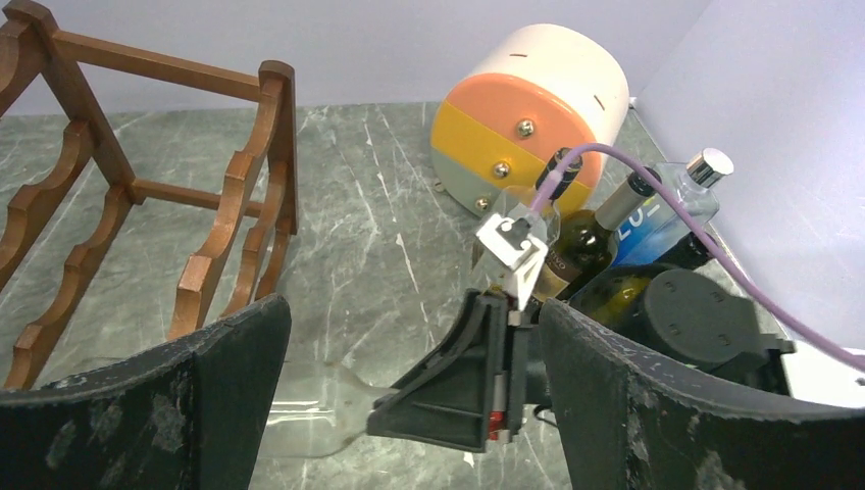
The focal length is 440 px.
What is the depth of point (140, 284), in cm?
53.2
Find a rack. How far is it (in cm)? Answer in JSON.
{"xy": [43, 51], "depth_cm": 38.4}
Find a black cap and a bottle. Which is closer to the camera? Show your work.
Black cap: at (644, 189), depth ≈ 40.0 cm
Bottle: at (580, 254), depth ≈ 47.4 cm
Depths: 40.0 < 47.4
Closer to the camera: black cap
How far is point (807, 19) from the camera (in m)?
0.689
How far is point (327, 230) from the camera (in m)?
0.632
